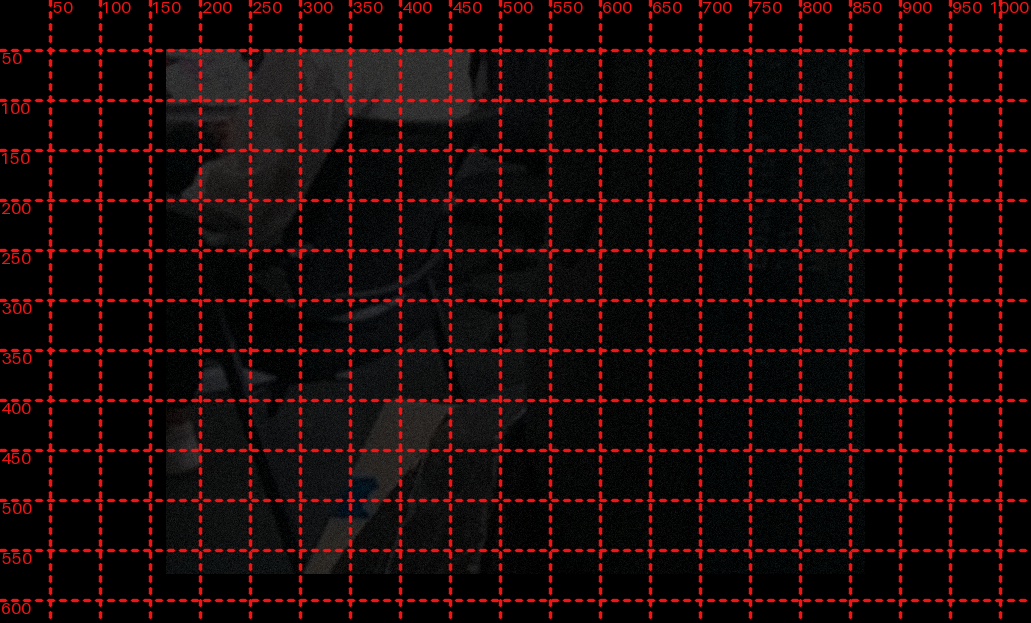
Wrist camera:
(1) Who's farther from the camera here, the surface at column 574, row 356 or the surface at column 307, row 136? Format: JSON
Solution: {"estimate": "surface at column 307, row 136"}
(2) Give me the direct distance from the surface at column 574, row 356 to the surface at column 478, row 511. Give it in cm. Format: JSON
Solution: {"estimate_cm": 1.3}
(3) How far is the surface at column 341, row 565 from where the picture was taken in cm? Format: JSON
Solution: {"estimate_cm": 6.8}
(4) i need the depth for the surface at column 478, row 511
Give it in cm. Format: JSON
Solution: {"estimate_cm": 7.0}
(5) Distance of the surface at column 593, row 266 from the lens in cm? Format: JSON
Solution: {"estimate_cm": 6.6}
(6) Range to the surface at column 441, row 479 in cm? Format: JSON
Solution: {"estimate_cm": 7.4}
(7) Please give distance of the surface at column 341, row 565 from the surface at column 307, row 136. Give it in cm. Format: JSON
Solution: {"estimate_cm": 149.7}
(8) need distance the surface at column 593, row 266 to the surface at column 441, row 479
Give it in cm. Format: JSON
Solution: {"estimate_cm": 2.1}
